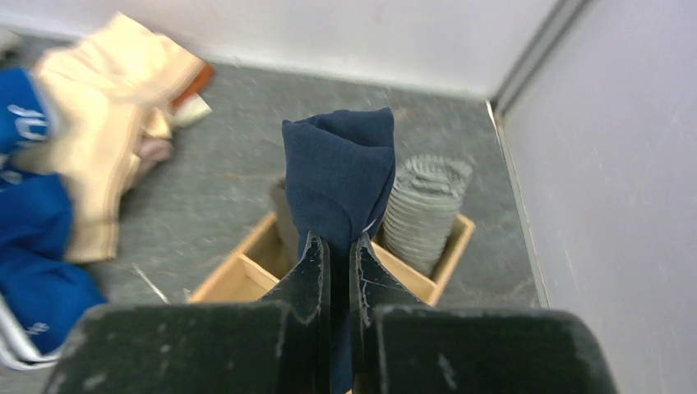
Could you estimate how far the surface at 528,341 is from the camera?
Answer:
3.2 cm
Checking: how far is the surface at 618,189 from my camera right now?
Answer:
33.1 cm
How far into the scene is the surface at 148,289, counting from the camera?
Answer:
31.6 cm
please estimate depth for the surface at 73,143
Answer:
32.4 cm
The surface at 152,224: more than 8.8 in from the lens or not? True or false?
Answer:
true
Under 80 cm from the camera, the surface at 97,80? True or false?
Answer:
true
